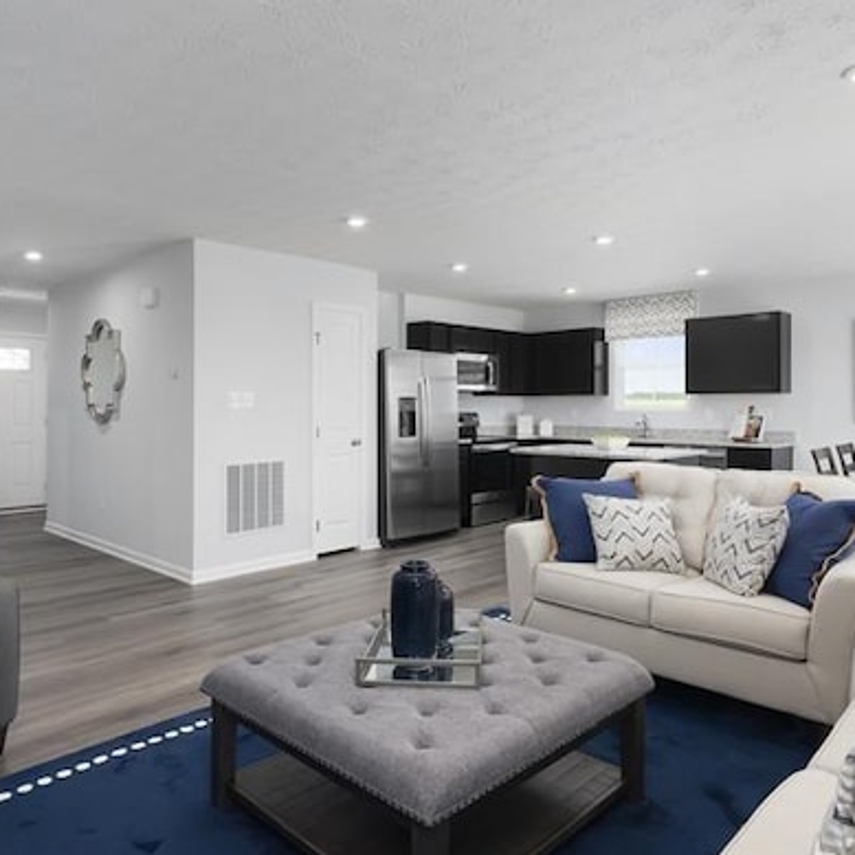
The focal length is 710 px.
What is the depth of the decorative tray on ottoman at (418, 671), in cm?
211.3
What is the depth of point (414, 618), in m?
2.16
